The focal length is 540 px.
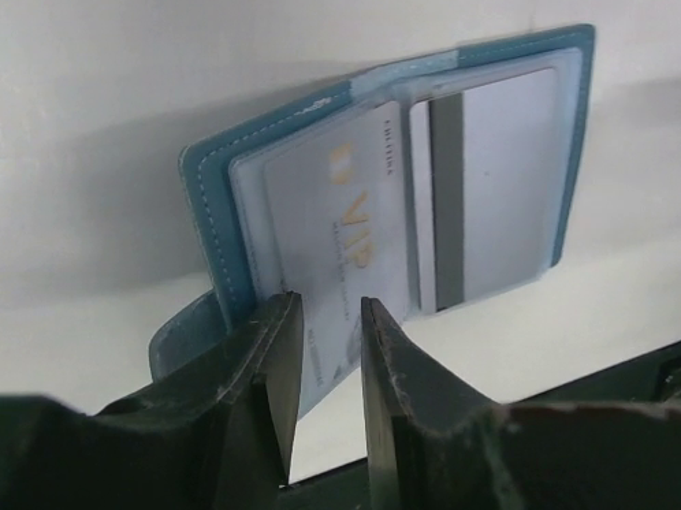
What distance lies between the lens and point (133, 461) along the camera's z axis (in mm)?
45

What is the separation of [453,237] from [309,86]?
2.94 inches

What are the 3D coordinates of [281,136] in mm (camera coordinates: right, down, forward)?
(-15, -31, 138)

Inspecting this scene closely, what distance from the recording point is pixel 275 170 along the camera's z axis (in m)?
0.133

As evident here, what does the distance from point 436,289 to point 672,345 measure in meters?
0.215

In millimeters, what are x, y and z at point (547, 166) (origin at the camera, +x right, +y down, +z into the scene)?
(75, -32, 193)

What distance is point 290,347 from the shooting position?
5.09 inches

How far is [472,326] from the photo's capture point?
0.784ft

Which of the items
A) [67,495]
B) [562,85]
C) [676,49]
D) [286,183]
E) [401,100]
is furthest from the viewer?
[676,49]

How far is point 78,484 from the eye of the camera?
3.7cm

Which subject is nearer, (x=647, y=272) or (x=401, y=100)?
(x=401, y=100)

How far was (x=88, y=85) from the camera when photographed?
131 millimetres

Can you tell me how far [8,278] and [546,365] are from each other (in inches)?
9.66

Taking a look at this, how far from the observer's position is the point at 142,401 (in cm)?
7.5

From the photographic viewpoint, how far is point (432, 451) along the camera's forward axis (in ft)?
0.143

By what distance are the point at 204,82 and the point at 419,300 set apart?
109 mm

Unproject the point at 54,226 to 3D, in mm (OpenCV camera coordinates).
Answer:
(-78, -8, 145)

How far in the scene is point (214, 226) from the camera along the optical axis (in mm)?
125

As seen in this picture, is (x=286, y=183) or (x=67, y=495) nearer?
(x=67, y=495)

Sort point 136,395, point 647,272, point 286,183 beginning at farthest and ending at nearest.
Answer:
point 647,272
point 286,183
point 136,395

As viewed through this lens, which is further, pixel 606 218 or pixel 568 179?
pixel 606 218

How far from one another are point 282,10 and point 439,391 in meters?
0.108

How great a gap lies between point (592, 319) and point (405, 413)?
9.46 inches
